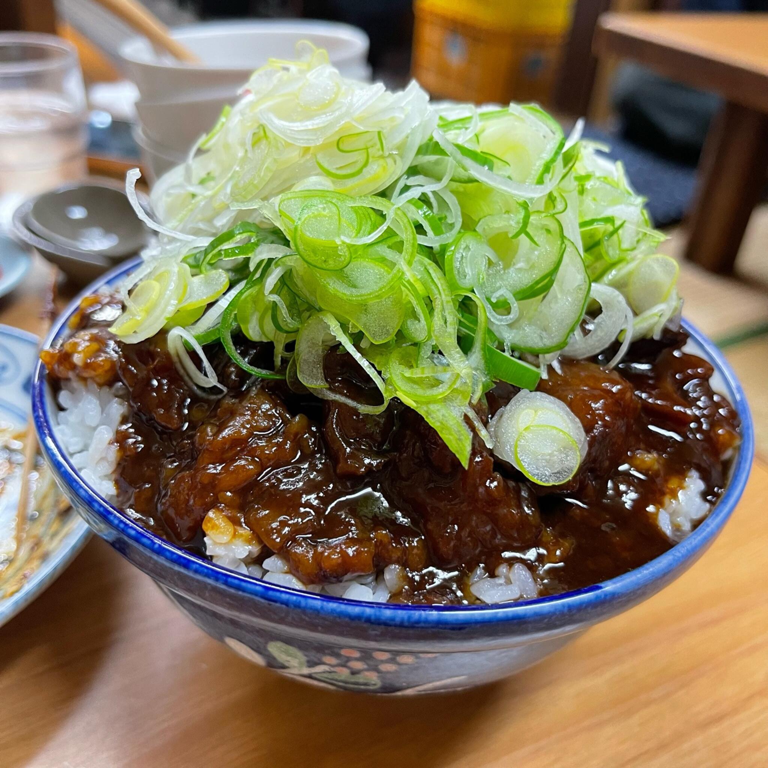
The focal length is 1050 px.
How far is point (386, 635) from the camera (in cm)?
20.0
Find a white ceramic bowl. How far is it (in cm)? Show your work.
Position in the image: (237, 54)
Edge pixels: (129, 70), (366, 38)
Span in the image = √((366 − 129)² + (70 − 38)²) = 239 px
Real span ≈ 10.8 cm
Depth = focal length × real span ÷ span in the image = 1050 × 10.8 ÷ 239 = 47.4 cm
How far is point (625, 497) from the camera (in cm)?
23.4
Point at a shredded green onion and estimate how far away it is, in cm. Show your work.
Position in the image: (403, 254)
Edge pixels: (131, 197), (676, 308)
Span in the image = √((676 − 131)² + (308 − 197)²) = 556 px
Real span ≈ 12.9 cm
Depth = focal length × real span ÷ span in the image = 1050 × 12.9 ÷ 556 = 24.4 cm
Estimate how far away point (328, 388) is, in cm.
22.8
